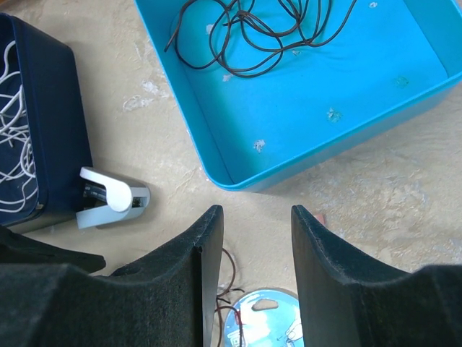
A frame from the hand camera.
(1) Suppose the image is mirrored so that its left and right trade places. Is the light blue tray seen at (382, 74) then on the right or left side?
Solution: Left
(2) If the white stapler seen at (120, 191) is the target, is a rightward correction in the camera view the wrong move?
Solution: Yes
